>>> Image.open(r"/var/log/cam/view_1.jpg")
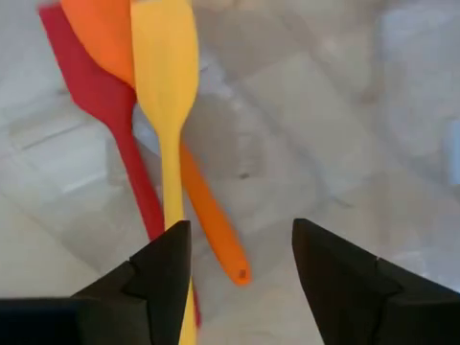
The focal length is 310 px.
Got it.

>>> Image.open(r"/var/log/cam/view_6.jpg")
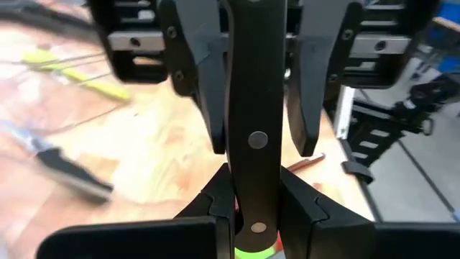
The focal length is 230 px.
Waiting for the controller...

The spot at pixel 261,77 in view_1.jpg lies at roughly 0.18 metres from the camera.
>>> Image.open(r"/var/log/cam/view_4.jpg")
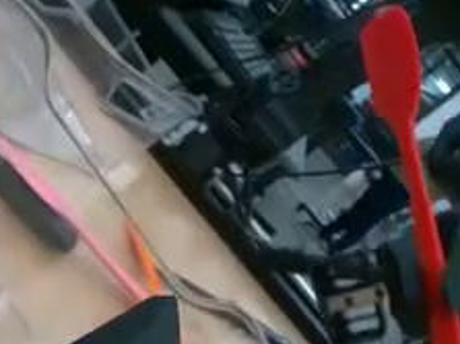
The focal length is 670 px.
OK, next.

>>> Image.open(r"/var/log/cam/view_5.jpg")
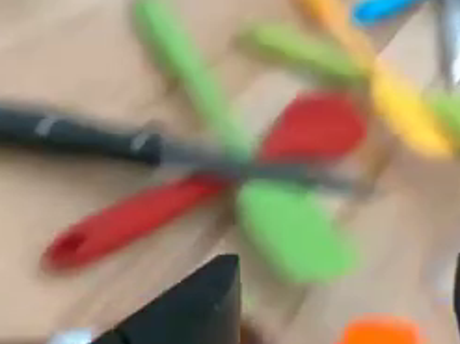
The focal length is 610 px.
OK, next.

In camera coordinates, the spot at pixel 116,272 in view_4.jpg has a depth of 0.49 metres.
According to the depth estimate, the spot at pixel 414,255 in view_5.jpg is 0.32 metres from the camera.
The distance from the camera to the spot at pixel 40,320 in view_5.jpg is 0.23 metres.
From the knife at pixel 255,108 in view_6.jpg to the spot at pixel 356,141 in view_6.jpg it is 0.62 metres.
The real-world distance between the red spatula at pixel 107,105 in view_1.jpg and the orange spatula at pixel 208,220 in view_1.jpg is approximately 0.09 metres.
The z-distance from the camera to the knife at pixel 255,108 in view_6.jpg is 0.07 metres.
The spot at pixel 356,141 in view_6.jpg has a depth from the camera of 0.60 metres.
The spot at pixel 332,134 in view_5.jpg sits 0.33 metres from the camera.
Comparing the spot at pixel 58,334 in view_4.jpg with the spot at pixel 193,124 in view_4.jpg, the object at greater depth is the spot at pixel 193,124 in view_4.jpg.
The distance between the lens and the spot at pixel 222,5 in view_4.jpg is 1.16 metres.
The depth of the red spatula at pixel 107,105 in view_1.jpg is 0.17 metres.
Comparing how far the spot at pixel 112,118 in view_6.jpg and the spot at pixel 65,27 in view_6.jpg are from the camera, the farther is the spot at pixel 65,27 in view_6.jpg.
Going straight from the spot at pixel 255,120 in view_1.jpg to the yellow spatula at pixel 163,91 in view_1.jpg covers 0.06 metres.
